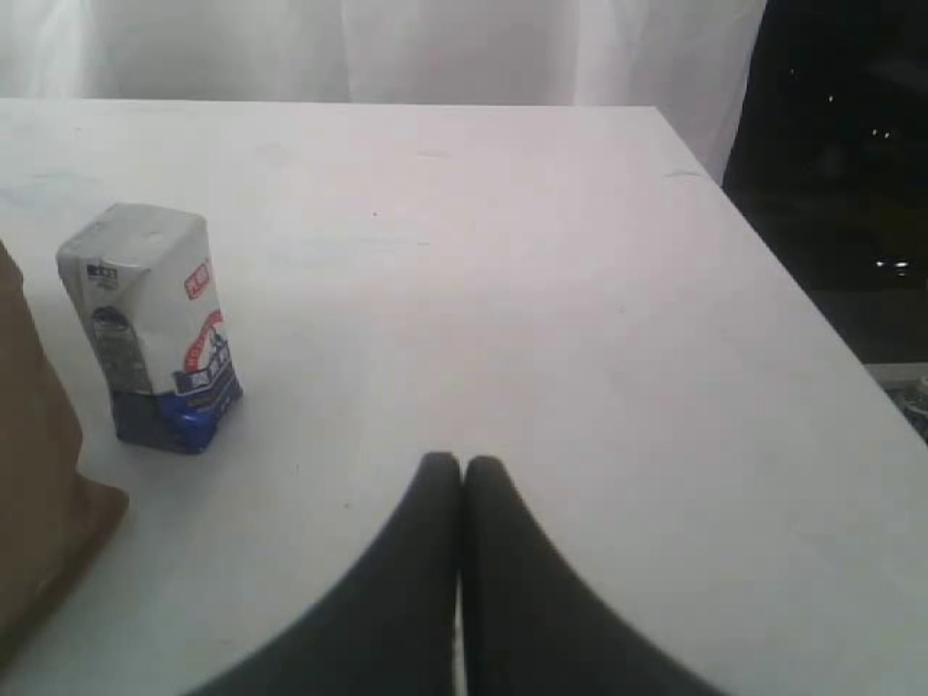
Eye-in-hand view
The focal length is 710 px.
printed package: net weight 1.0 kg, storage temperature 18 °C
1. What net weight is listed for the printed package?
The listed net weight of the printed package is 1.0 kg.
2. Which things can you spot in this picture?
A printed carton, a brown object, dark gripper fingers, a pale table
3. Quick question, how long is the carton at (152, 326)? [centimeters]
11.6
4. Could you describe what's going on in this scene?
A pale, mostly bare tabletop has a small printed package standing on its left side, with part of a brown object at the left edge. Two dark gripper fingers reach in from the bottom, and there is whitish sheeting behind the table with a dark area to the right.
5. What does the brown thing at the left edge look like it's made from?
Probably cardboard
